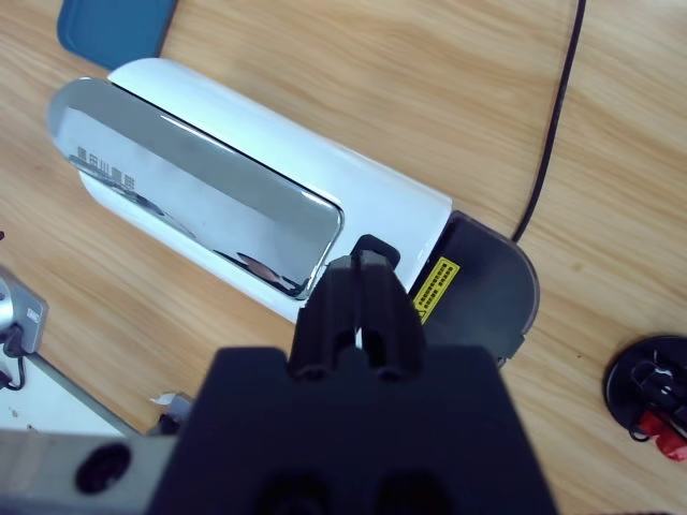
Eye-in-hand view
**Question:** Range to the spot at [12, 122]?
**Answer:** 45.1 cm.

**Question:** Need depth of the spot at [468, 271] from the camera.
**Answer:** 18.2 cm.

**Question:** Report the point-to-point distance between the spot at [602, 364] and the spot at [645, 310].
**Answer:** 6.8 cm.

